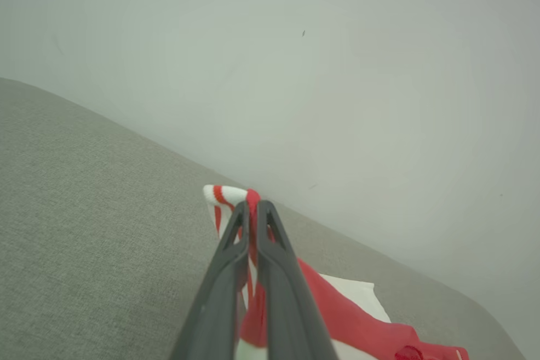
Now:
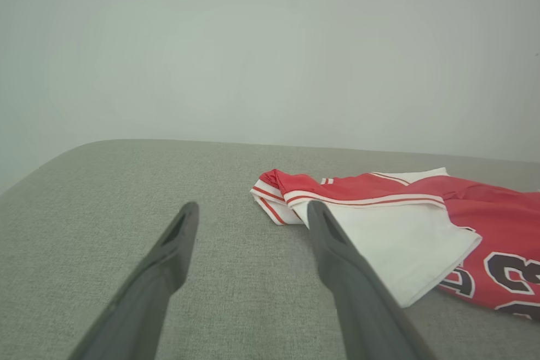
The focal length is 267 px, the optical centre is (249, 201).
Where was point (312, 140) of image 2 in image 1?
[266, 181]
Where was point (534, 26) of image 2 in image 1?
[507, 168]
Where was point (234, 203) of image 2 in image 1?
[111, 254]
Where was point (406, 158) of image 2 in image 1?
[343, 249]
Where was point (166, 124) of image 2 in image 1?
[115, 95]
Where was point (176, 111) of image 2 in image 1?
[132, 86]
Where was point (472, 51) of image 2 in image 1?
[445, 166]
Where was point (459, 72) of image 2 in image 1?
[426, 179]
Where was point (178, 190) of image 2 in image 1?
[48, 204]
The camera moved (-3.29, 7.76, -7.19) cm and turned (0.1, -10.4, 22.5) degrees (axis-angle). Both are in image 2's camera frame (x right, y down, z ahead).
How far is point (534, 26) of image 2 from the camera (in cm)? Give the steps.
In image 1: (507, 168)
Lens distortion: too large to triangulate
Depth by eye ≈ 52.4 cm
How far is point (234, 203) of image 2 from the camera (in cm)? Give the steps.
In image 1: (111, 254)
Lens distortion: small
With the camera's turn undone = (111, 254) rotated by (-0.1, 10.4, -22.5) degrees = (195, 288)
Disparity in y = 288 - 203 = 85 px
Pixels from centre = 288 - 201 = 87 px
Depth = (focal length × move down - pixels from centre × move ahead) / disparity = (267 × 7.76 - 87 × (-7.19)) / 85 = (2071.92 - (-625.53)) / 85 = 2697.45 / 85 = 31.7 cm
